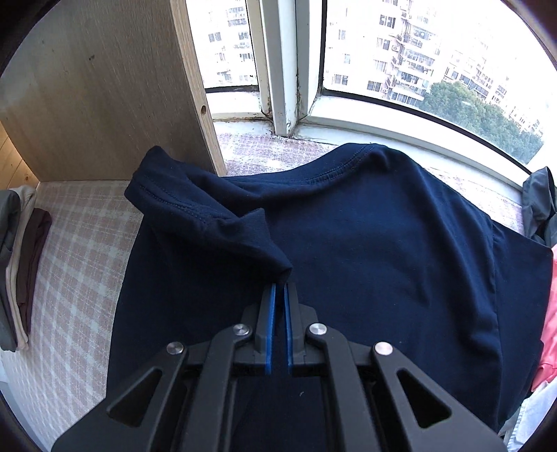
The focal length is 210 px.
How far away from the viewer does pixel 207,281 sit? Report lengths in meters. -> 0.135 metres
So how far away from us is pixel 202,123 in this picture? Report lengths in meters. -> 0.147 metres
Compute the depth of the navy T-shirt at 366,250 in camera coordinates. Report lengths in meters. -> 0.146 metres
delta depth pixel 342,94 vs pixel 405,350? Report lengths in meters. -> 0.097 metres
